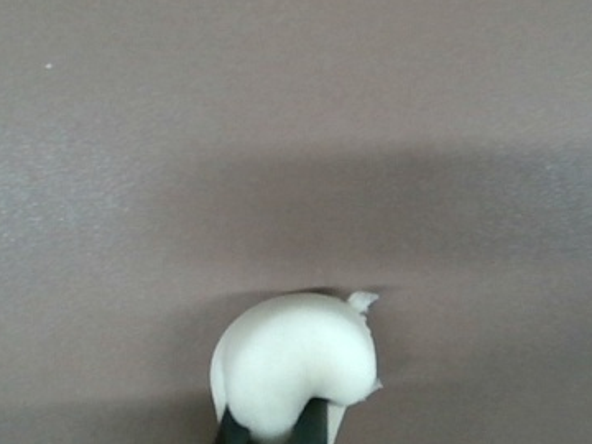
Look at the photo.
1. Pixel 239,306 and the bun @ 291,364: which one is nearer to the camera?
bun @ 291,364
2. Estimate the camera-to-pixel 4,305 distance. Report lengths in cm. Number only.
17.0
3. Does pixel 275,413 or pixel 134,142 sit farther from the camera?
pixel 134,142
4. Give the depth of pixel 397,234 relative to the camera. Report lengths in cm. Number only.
17.5
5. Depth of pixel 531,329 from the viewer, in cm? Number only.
17.8
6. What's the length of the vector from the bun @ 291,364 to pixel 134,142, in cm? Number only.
7.2
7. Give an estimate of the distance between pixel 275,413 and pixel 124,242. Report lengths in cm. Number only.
6.2
